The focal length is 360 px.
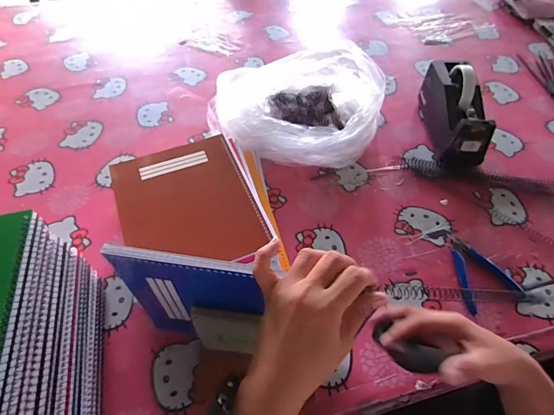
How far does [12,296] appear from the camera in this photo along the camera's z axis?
1.017ft

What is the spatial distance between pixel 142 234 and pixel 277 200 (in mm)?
221

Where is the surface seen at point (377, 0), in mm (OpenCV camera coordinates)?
(296, -609, 1056)

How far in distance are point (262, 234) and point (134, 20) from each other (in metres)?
0.832

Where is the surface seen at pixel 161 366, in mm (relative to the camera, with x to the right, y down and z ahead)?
(-145, 201, 452)

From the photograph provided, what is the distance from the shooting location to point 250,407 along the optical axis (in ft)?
0.879

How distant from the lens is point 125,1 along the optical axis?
3.545ft

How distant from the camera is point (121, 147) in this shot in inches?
26.98

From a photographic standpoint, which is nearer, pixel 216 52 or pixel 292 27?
pixel 216 52

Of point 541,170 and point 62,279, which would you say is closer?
point 62,279

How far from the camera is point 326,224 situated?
583 millimetres

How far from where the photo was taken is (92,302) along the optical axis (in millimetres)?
462

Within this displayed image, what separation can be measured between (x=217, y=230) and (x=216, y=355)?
177 millimetres

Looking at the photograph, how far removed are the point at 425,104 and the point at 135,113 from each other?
1.935 ft

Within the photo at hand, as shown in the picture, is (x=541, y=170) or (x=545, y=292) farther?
(x=541, y=170)

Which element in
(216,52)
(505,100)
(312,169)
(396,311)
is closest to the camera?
(396,311)

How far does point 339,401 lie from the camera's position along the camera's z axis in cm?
43.2

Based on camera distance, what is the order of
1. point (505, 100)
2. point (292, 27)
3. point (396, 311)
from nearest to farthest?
point (396, 311) → point (505, 100) → point (292, 27)

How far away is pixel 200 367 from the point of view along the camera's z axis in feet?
1.482

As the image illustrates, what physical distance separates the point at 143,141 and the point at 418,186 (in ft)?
1.708

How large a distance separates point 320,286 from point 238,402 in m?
0.109

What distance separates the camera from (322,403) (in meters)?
0.428

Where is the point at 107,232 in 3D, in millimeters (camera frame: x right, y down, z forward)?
(-272, 40, 575)
